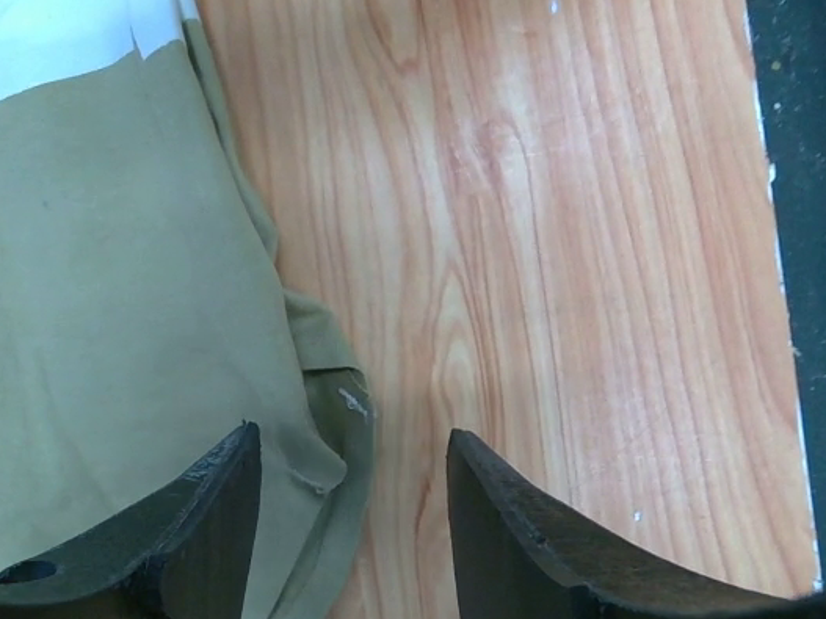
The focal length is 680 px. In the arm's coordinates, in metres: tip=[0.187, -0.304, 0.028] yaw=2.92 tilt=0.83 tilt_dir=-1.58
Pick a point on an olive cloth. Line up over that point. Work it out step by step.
Olive cloth: at (27, 322)
Going straight down, the gripper lands at: (369, 429)
Error right in the image ~ -0.093 m
Error up in the image ~ 0.025 m
Image right, in the arm's axes = (cos(yaw), sin(yaw)) = (cos(2.92), sin(2.92)) = (-0.976, 0.220)
Image up, in the arm's axes = (-sin(yaw), cos(yaw)) = (-0.220, -0.976)
Move = error right * image right + error up * image up = -0.093 * (-0.976, 0.220) + 0.025 * (-0.220, -0.976) = (0.085, -0.045) m
New position = tip + move = (0.187, -0.304) + (0.085, -0.045) = (0.272, -0.349) m
Length of the move = sqrt(0.085**2 + (-0.045)**2) = 0.096 m
Already lined up (within 0.02 m)? 0.096 >= 0.02, so no
